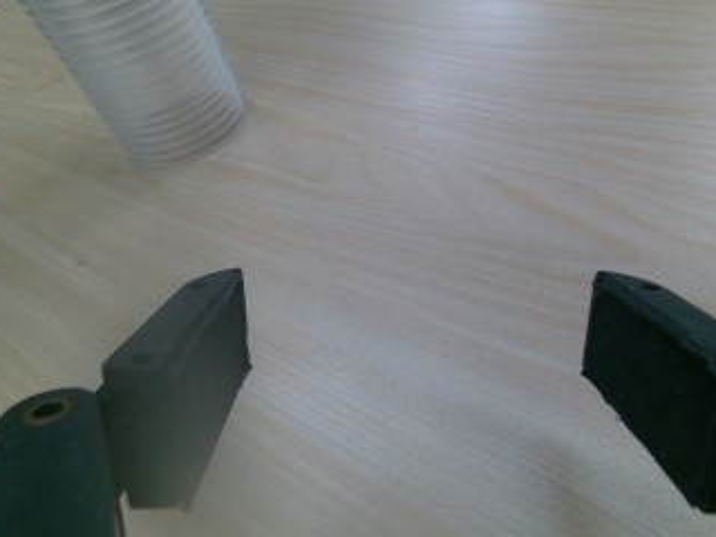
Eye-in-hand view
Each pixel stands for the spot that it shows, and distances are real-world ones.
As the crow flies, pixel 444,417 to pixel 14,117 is 33.9 centimeters.
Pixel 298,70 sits 28.2 centimeters from the camera.
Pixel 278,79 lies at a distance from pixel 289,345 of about 17.7 centimeters.
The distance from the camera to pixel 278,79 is 28.0 centimeters.
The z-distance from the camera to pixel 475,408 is 14.0 centimeters.
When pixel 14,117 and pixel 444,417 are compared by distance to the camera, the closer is pixel 444,417.
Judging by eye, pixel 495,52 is 25.2 centimeters from the camera.
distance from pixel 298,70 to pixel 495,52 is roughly 11.1 centimeters
